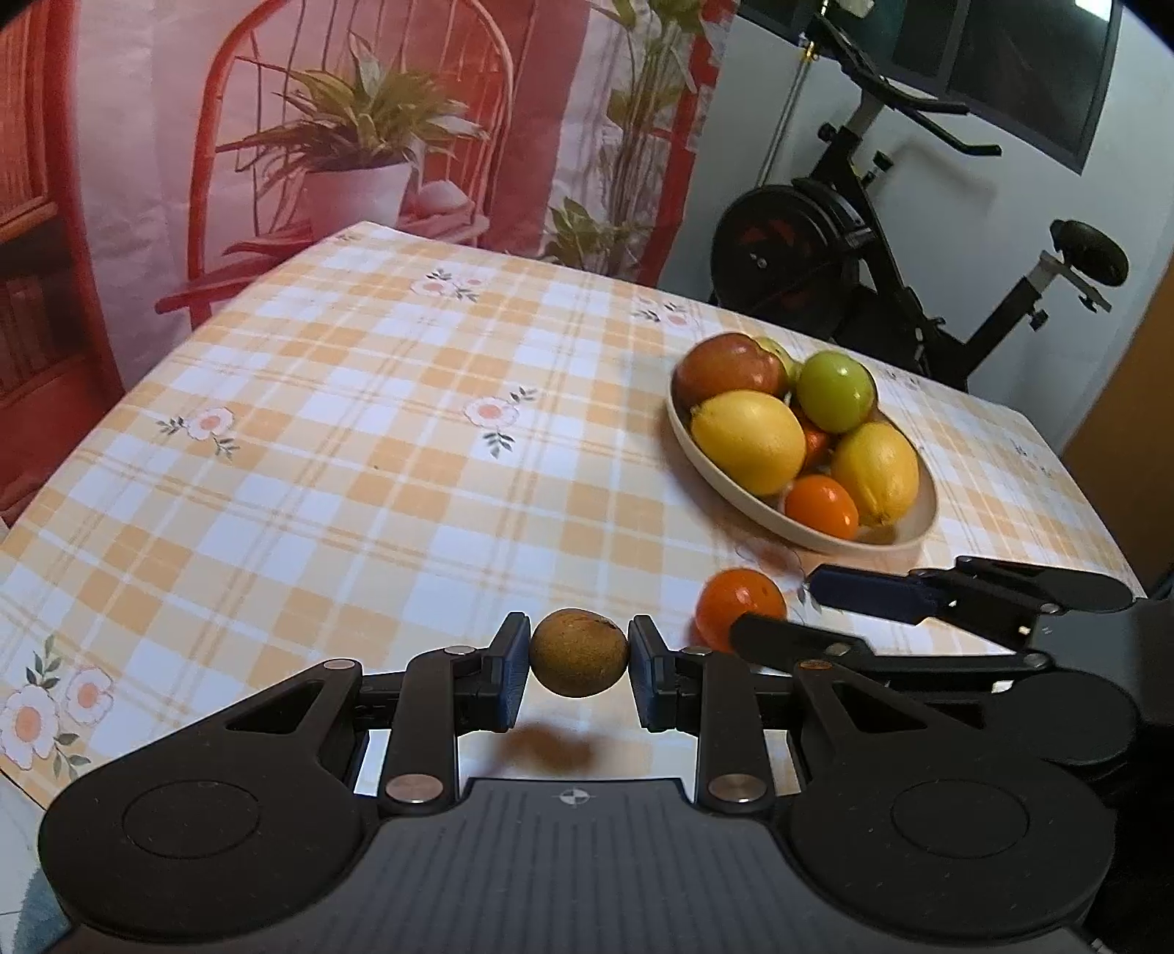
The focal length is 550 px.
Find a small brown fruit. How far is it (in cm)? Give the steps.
Pixel: (577, 647)
Endpoints: (569, 697), (587, 610)
Apparent size = √((587 − 569)² + (697 − 610)²) = 89 px
True size ≈ 2.4 cm
Depth = focal length × true size ÷ apparent size = 550 × 2.4 ÷ 89 = 14.8 cm
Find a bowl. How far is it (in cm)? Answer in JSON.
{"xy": [902, 541], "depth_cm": 28.2}
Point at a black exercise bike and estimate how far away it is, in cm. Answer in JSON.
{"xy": [789, 253], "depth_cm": 127.3}
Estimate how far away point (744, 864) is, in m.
0.047
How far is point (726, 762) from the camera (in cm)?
6.7
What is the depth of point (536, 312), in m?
0.422
